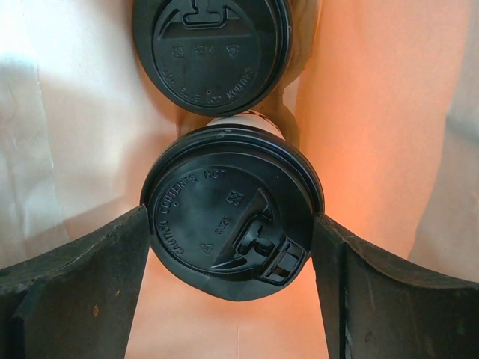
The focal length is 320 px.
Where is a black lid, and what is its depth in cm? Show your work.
Pixel: (213, 43)
Endpoints: (140, 58), (288, 58)
Size in pixels = 288 - 140 = 148 px
Physical size ≈ 7.5 cm
Distance from the camera = focal length * physical size / size in pixels = 320 * 7.5 / 148 = 16.2 cm
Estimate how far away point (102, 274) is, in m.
0.099
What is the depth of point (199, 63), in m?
0.165
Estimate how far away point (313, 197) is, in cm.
14.2
